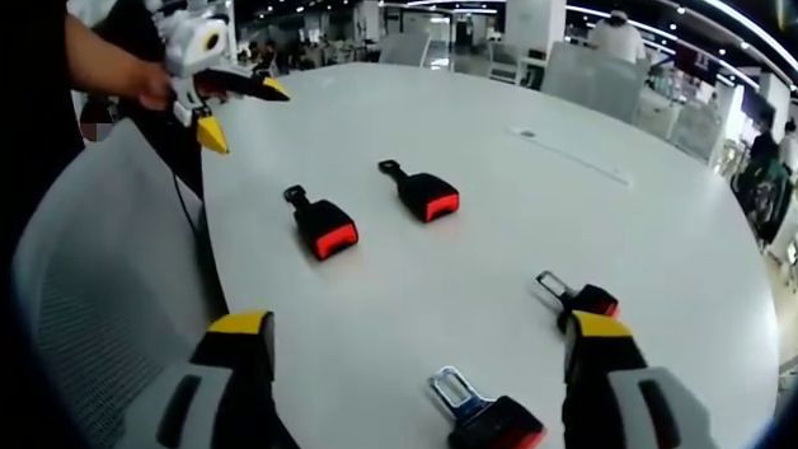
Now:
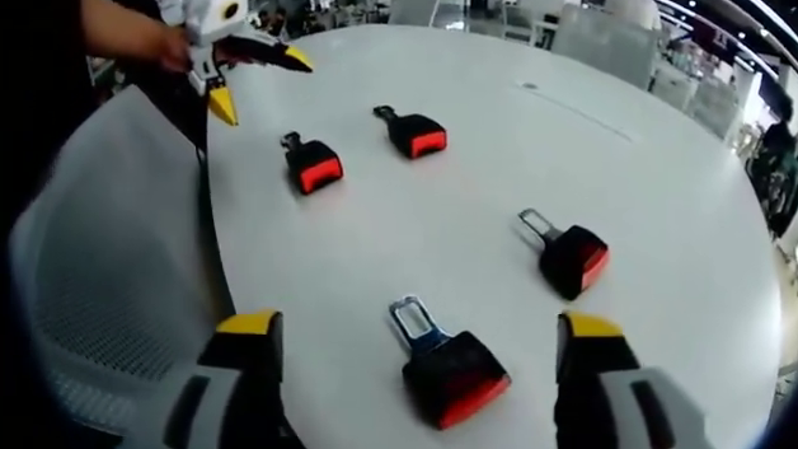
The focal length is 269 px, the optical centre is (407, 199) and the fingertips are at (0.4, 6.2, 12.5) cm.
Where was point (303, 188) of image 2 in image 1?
[318, 254]
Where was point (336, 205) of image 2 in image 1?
[354, 273]
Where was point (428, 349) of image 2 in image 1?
[471, 415]
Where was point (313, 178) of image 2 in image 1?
[329, 244]
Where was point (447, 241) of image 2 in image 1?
[472, 309]
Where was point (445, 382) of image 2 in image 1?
[493, 443]
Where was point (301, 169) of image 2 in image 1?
[317, 235]
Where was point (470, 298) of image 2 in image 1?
[499, 363]
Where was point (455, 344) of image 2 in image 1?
[496, 408]
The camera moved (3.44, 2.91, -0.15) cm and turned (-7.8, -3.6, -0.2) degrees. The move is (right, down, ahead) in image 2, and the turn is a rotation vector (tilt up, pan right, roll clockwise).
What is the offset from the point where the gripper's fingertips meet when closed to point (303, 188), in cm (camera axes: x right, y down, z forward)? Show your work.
Same point in image 1: (318, 254)
Lens distortion: small
Without the rotation = (318, 254) rotated by (7.8, 3.6, 0.2) degrees = (338, 216)
Disparity in x = 338 - 303 = 35 px
Pixels from centre = 338 - 407 = -69 px
Depth = (focal length × move right - pixels from centre × move ahead) / disparity = (269 × 3.44 - (-69) × (-0.15)) / 35 = (925.36 - 10.35) / 35 = 915.01 / 35 = 26.1 cm
Right of the camera ≈ -10.7 cm
Down from the camera ≈ -1.0 cm
Offset = (right, down, depth) - fingertips = (-10.7, -1.0, 26.1) - (0.4, 6.2, 12.5) = (-11.1, -7.2, 13.6) cm
Would closing now pinch that exact spot? no
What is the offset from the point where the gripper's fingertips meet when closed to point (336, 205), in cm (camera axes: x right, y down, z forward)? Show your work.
Same point in image 1: (354, 273)
Lens distortion: small
Without the rotation = (354, 273) rotated by (7.8, 3.6, 0.2) degrees = (372, 234)
Disparity in x = 372 - 336 = 36 px
Pixels from centre = 372 - 407 = -35 px
Depth = (focal length × move right - pixels from centre × move ahead) / disparity = (269 × 3.44 - (-35) × (-0.15)) / 36 = (925.36 - 5.25) / 36 = 920.11 / 36 = 25.6 cm
Right of the camera ≈ -7.0 cm
Down from the camera ≈ 0.6 cm
Offset = (right, down, depth) - fingertips = (-7.0, 0.6, 25.6) - (0.4, 6.2, 12.5) = (-7.4, -5.6, 13.1) cm
Would closing now pinch that exact spot? no
